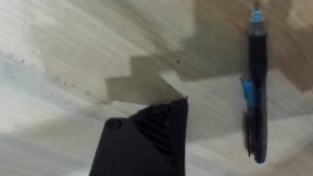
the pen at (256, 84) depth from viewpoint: 18.9 centimeters
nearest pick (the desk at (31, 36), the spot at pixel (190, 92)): The desk at (31, 36)
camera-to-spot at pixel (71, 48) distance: 17.1 centimeters
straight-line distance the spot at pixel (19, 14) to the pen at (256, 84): 14.6 centimeters
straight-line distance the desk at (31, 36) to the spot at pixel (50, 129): 7.2 centimeters
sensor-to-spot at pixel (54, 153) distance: 22.4 centimeters
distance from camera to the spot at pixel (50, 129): 20.8 centimeters
